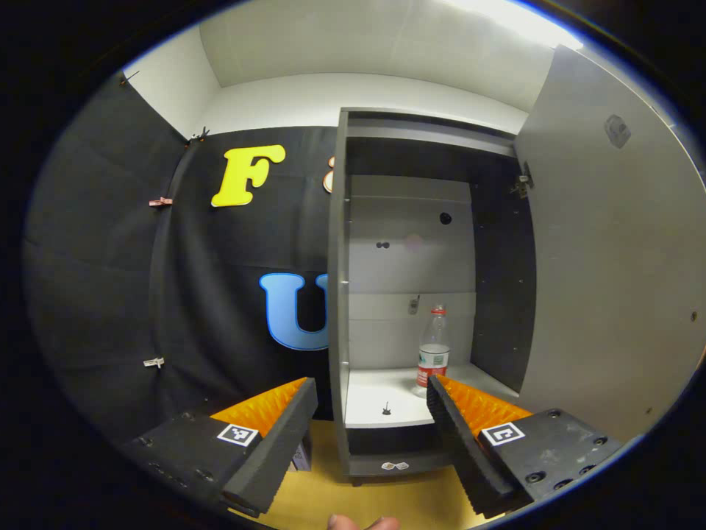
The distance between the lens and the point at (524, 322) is 36 cm.
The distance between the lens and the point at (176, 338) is 72 cm.
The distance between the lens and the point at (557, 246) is 27 cm.
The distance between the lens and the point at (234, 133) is 84 cm.
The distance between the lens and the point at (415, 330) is 59 cm.
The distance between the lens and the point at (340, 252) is 32 cm.
